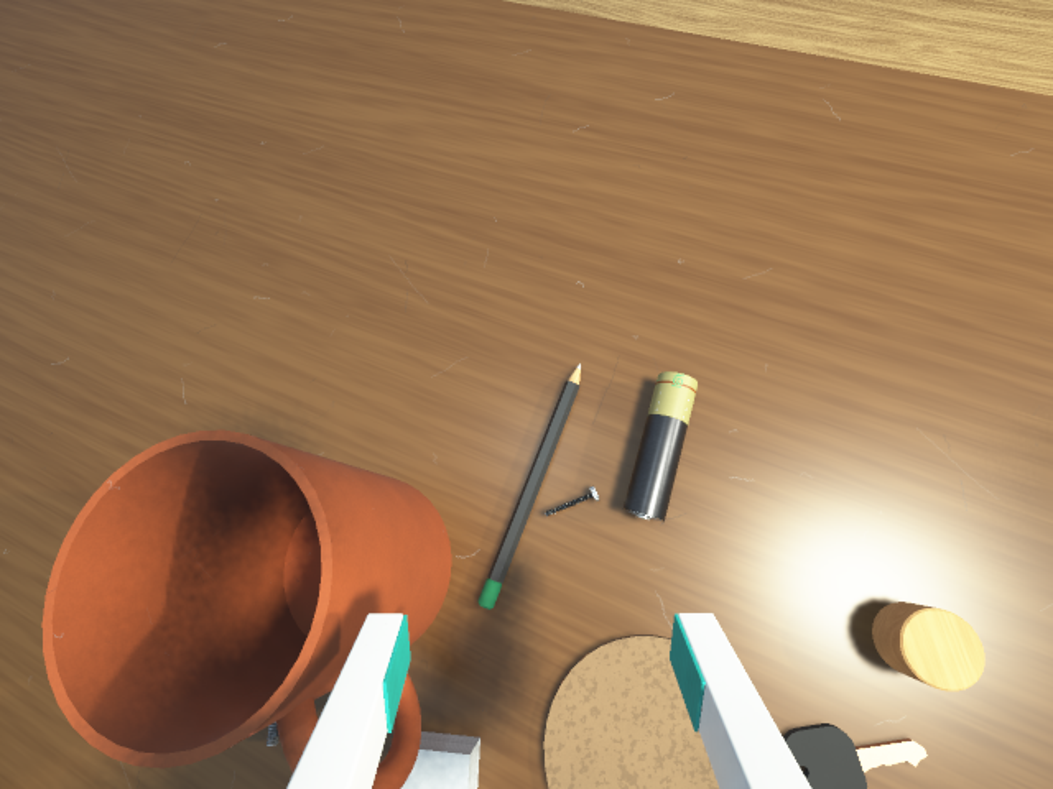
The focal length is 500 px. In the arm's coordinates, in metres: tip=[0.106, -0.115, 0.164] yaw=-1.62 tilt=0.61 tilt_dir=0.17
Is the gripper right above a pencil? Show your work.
Pencil: pixel (528, 492)
Spot straight below the gripper: (567, 593)
Gap right in the picture: about -0.016 m
Gap up in the picture: about 0.044 m
Picture right, in the arm's axes = (cos(yaw), sin(yaw)) = (cos(-1.62), sin(-1.62)) = (-0.049, -0.999)
Picture up, in the arm's axes = (-sin(yaw), cos(yaw)) = (0.999, -0.049)
Move = gap right * picture right + gap up * picture up = -0.016 * (-0.049, -0.999) + 0.044 * (0.999, -0.049) = (0.045, 0.014) m
New position = tip + move = (0.106, -0.115) + (0.045, 0.014) = (0.151, -0.101) m
Distance to move = sqrt(0.045^2 + 0.014^2) = 0.047 m
Lined up (within 0.02 m)? 0.047 >= 0.02, so no
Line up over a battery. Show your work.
Battery: pixel (660, 446)
Spot straight below the gripper: (567, 593)
Gap right in the picture: about 0.043 m
Gap up in the picture: about 0.062 m
Picture right, in the arm's axes = (cos(yaw), sin(yaw)) = (cos(-1.62), sin(-1.62)) = (-0.049, -0.999)
Picture up, in the arm's axes = (-sin(yaw), cos(yaw)) = (0.999, -0.049)
Move = gap right * picture right + gap up * picture up = 0.043 * (-0.049, -0.999) + 0.062 * (0.999, -0.049) = (0.060, -0.046) m
New position = tip + move = (0.106, -0.115) + (0.060, -0.046) = (0.166, -0.161) m
Distance to move = sqrt(0.060^2 + (-0.046)^2) = 0.076 m
Lined up before moving (within 0.02 m)? 0.076 >= 0.02, so no
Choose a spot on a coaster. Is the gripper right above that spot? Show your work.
Coaster: pixel (624, 724)
Spot straight below the gripper: (567, 593)
Gap right in the picture: about 0.022 m
Gap up in the picture: about -0.048 m
Picture right, in the arm's axes = (cos(yaw), sin(yaw)) = (cos(-1.62), sin(-1.62)) = (-0.049, -0.999)
Picture up, in the arm's axes = (-sin(yaw), cos(yaw)) = (0.999, -0.049)
Move = gap right * picture right + gap up * picture up = 0.022 * (-0.049, -0.999) + (-0.048) * (0.999, -0.049) = (-0.049, -0.020) m
New position = tip + move = (0.106, -0.115) + (-0.049, -0.020) = (0.057, -0.135) m
Distance to move = sqrt((-0.049)^2 + (-0.020)^2) = 0.053 m
Lined up (within 0.02 m)? 0.053 >= 0.02, so no
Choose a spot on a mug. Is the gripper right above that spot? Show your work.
Mug: pixel (234, 597)
Spot straight below the gripper: (567, 593)
Gap right in the picture: about -0.133 m
Gap up in the picture: about 0.000 m
Picture right, in the arm's axes = (cos(yaw), sin(yaw)) = (cos(-1.62), sin(-1.62)) = (-0.049, -0.999)
Picture up, in the arm's axes = (-sin(yaw), cos(yaw)) = (0.999, -0.049)
Move = gap right * picture right + gap up * picture up = -0.133 * (-0.049, -0.999) + 0.000 * (0.999, -0.049) = (0.007, 0.133) m
New position = tip + move = (0.106, -0.115) + (0.007, 0.133) = (0.113, 0.018) m
Distance to move = sqrt(0.007^2 + 0.133^2) = 0.133 m
Lined up (within 0.02 m)? 0.133 >= 0.02, so no
